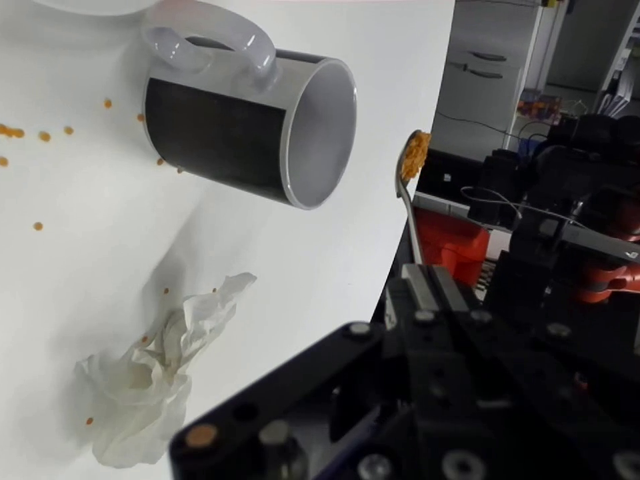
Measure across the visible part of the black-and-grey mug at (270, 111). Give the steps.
Physical size ≈ 12.7 cm
Endpoints: (150, 72), (353, 138)
Size in pixels = sqrt((353 - 150)^2 + (138 - 72)^2) = 213 px
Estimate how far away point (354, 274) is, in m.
0.722
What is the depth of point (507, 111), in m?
2.445
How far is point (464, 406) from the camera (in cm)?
8.5
